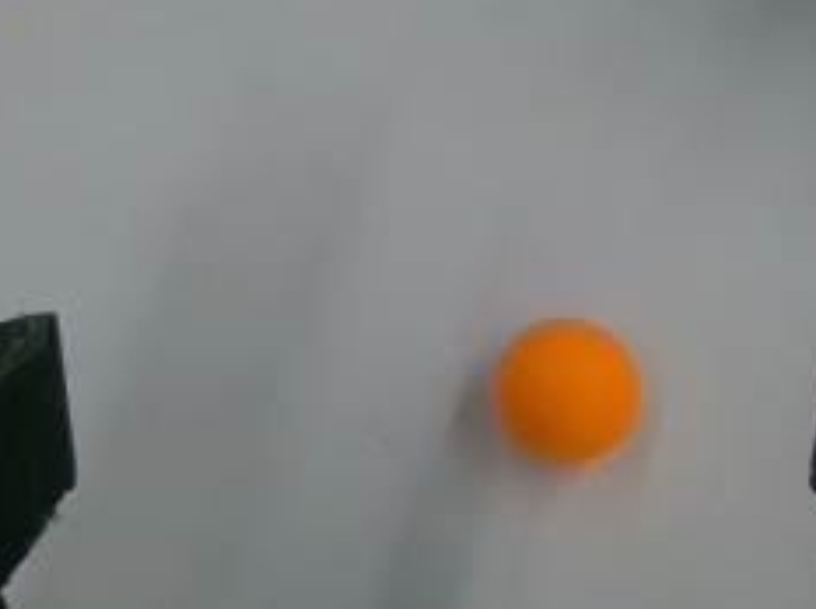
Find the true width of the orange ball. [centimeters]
3.8 cm
